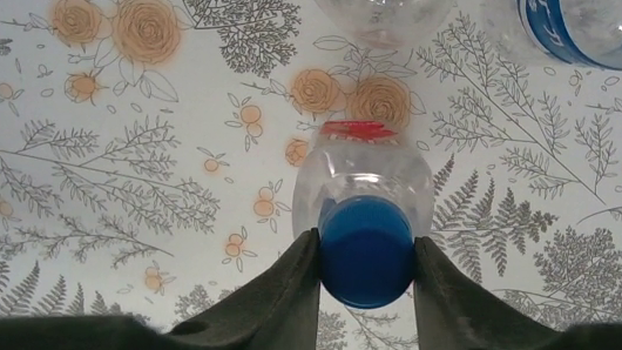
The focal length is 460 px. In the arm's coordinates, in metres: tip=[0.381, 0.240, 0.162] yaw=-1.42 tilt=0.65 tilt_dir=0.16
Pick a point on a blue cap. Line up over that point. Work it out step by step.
Blue cap: pixel (366, 250)
Spot straight below the gripper: (368, 243)
Gap right in the picture ≈ 0.000 m
Gap up in the picture ≈ 0.004 m
Picture right, in the arm's axes = (cos(yaw), sin(yaw)) = (cos(-1.42), sin(-1.42)) = (0.150, -0.989)
Picture up, in the arm's axes = (-sin(yaw), cos(yaw)) = (0.989, 0.150)
Move = gap right * picture right + gap up * picture up = 0.000 * (0.150, -0.989) + 0.004 * (0.989, 0.150) = (0.004, 0.001) m
Goal = tip + move = (0.381, 0.240) + (0.004, 0.001) = (0.385, 0.241) m
Length of the move = sqrt(0.004^2 + 0.001^2) = 0.004 m
Lined up to begin with (within 0.02 m)? 0.004 < 0.02, so yes
